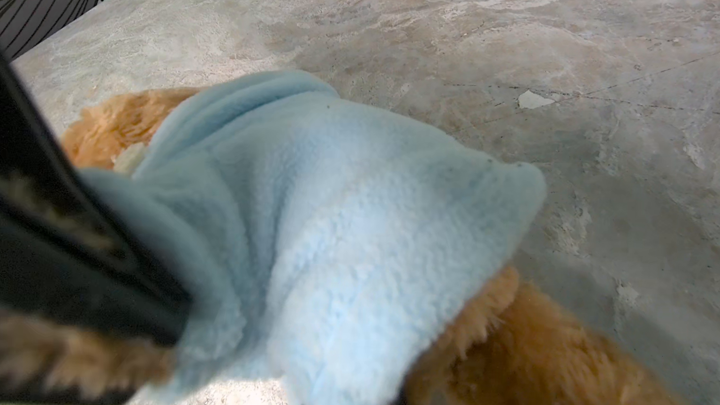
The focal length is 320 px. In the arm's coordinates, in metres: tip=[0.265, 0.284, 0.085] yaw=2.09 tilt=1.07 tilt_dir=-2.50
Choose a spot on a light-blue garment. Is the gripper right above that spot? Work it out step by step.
Light-blue garment: pixel (329, 223)
Spot straight below the gripper: (385, 364)
Error right in the image ≈ 0.004 m
Error up in the image ≈ 0.019 m
Image right, in the arm's axes = (cos(yaw), sin(yaw)) = (cos(2.09), sin(2.09)) = (-0.496, 0.868)
Image up, in the arm's axes = (-sin(yaw), cos(yaw)) = (-0.868, -0.496)
Move = error right × image right + error up × image up = 0.004 × (-0.496, 0.868) + 0.019 × (-0.868, -0.496) = (-0.018, -0.006) m
Goal = tip + move = (0.265, 0.284) + (-0.018, -0.006) = (0.247, 0.278) m
Length of the move = √((-0.018)² + (-0.006)²) = 0.019 m
Lined up (within 0.02 m)? 0.019 < 0.02, so yes
